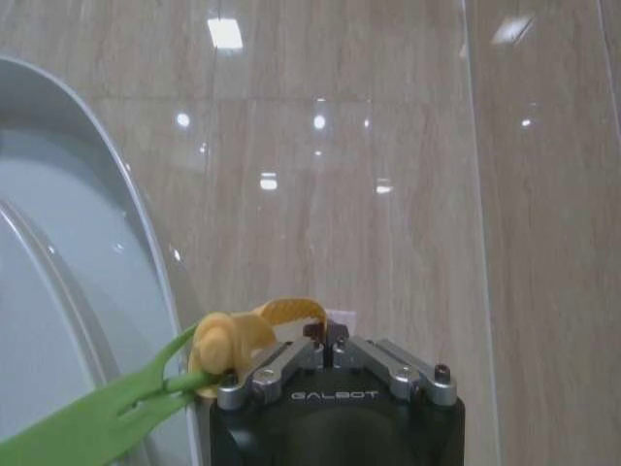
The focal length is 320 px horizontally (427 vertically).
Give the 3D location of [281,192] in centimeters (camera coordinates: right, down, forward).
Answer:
(-5.5, -5.7, 54.5)

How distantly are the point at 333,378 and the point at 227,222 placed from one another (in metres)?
0.43

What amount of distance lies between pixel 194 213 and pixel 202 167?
0.06 m

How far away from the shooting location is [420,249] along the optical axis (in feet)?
1.71

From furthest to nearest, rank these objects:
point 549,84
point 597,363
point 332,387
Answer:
point 549,84
point 597,363
point 332,387

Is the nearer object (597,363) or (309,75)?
(597,363)

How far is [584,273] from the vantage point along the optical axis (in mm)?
316

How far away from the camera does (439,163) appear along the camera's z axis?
548mm

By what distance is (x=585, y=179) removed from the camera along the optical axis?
319 millimetres

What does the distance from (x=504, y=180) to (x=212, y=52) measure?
53.7cm

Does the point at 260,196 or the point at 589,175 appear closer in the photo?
the point at 589,175

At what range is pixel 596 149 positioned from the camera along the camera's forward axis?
306 millimetres

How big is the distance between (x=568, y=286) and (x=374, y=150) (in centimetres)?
31.9

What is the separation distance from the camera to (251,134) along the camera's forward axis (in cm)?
56.3

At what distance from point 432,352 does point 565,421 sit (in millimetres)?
177

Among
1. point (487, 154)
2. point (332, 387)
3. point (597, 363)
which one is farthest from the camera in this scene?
point (487, 154)

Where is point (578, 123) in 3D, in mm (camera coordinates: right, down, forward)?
(284, -90, 328)

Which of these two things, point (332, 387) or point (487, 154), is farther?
point (487, 154)

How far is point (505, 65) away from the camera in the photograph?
0.47 meters

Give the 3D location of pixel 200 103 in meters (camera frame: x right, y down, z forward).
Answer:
(-0.210, -0.184, 0.574)

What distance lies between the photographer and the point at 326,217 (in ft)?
1.76

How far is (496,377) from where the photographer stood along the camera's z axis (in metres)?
0.47

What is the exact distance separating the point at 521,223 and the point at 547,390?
0.16 m
